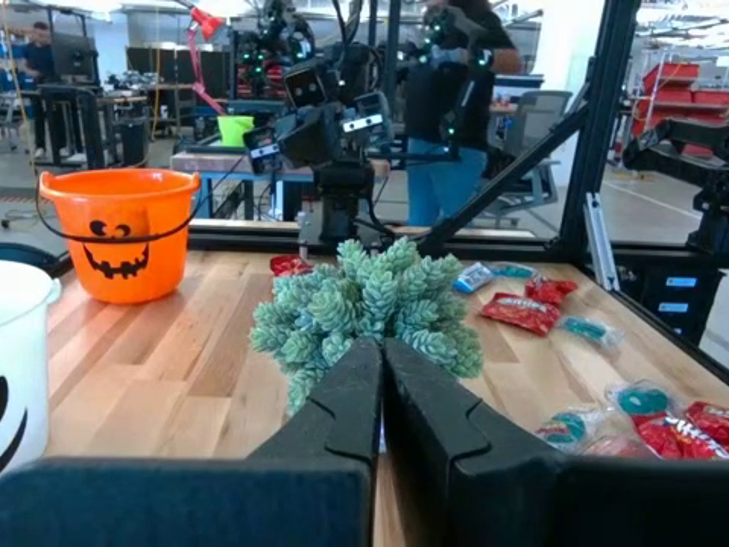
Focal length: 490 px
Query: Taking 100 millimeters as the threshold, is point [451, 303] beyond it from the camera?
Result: Yes.
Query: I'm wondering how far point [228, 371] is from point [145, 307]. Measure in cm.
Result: About 18 centimeters apart.
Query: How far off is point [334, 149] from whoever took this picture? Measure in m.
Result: Depth: 0.56 meters.
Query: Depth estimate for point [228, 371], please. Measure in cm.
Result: It's roughly 44 centimeters from the lens.
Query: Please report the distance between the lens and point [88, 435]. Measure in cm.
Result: Close to 35 centimeters.
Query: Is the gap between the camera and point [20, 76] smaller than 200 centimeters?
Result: No.
